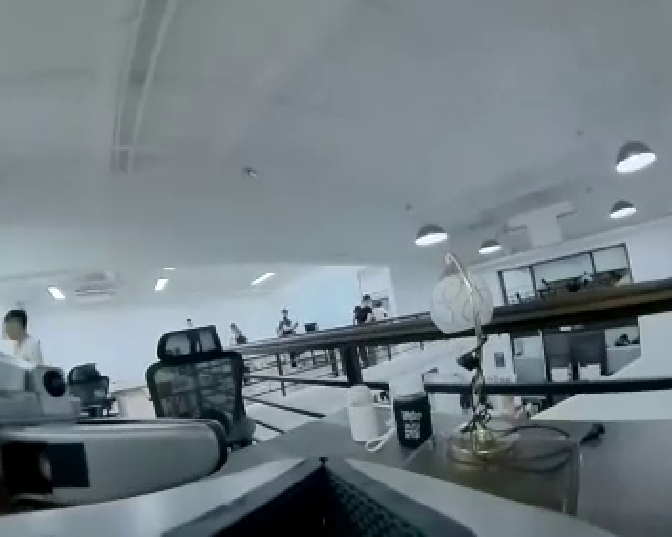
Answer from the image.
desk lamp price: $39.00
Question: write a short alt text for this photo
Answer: a wide, tilted view of a bright office with a desk, a mesh chair, a dark railing and people in the background.

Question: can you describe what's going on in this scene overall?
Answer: it's a bright indoor space with a pale ceiling, seen at a tilt from over a desk. there are black office chairs on the left, a dark railing running across the middle, and a few people further back. some items sit on the desk, including a lamp-like object with a round pale shade and a couple of bottle-like containers.

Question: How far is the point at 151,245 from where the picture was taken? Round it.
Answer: About 11 feet.

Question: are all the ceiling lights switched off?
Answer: no, several of them are lit.

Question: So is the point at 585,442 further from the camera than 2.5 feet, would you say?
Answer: No.

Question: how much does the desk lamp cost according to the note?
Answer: $39.00

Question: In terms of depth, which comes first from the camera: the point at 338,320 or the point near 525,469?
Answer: The point near 525,469.

